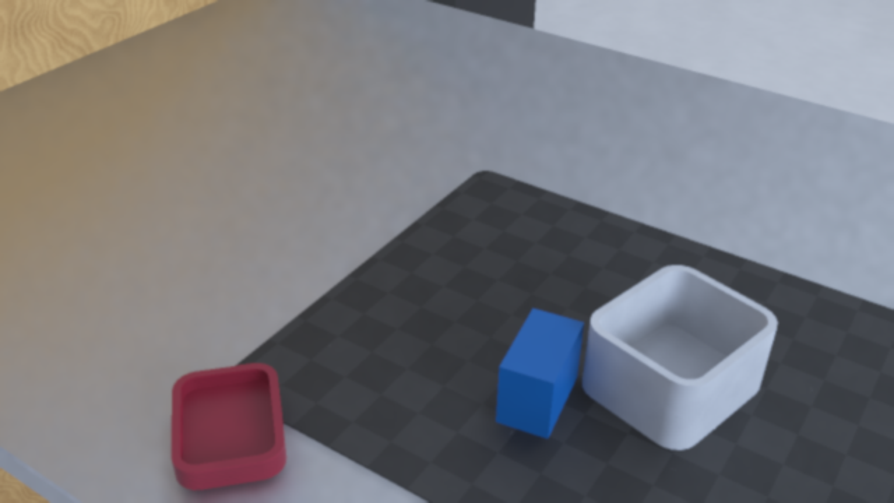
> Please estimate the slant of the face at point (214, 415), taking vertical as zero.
approx. 90 degrees
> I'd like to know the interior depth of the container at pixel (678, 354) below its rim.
approx. 5.8 cm
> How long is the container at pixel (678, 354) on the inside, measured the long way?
approx. 10.7 cm
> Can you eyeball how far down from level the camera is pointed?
approx. 36 degrees
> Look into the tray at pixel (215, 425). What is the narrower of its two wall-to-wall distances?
approx. 6.6 cm
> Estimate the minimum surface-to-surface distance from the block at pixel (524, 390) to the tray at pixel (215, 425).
approx. 15.7 cm
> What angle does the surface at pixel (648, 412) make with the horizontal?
approx. 90 degrees
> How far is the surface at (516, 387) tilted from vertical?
approx. 0 degrees
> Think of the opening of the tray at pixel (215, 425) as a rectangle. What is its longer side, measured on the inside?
approx. 8.9 cm
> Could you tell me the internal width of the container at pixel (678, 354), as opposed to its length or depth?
approx. 9.1 cm
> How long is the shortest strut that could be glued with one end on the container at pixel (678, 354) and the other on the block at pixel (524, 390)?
approx. 0.5 cm
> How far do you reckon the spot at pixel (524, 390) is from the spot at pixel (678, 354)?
approx. 15.8 cm
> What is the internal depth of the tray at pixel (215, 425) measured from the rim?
approx. 1.2 cm
